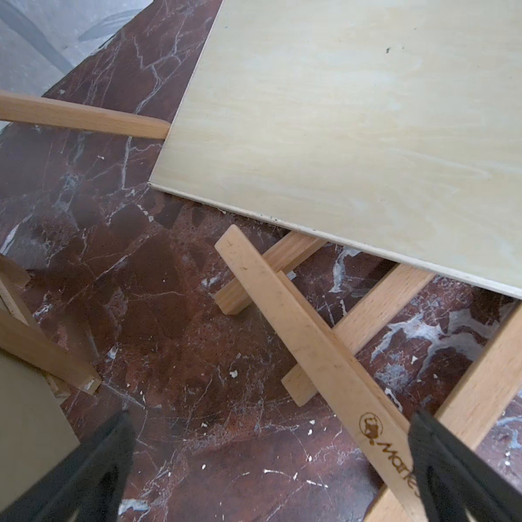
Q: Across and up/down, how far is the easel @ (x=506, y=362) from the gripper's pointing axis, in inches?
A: It's 4.6 in right and 0.8 in down in the gripper's frame.
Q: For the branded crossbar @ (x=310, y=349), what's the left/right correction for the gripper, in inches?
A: 0.8 in right or so.
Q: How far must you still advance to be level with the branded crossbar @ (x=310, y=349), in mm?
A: Around 59 mm forward.
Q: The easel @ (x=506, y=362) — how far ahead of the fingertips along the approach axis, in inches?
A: 1.8 in in the pointing direction.
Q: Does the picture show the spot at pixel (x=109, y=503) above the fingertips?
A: No.
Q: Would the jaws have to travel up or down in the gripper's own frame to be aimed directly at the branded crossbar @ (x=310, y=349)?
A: Move down.
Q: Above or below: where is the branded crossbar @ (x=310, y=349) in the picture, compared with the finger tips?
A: The branded crossbar @ (x=310, y=349) appears above the finger tips in the picture.
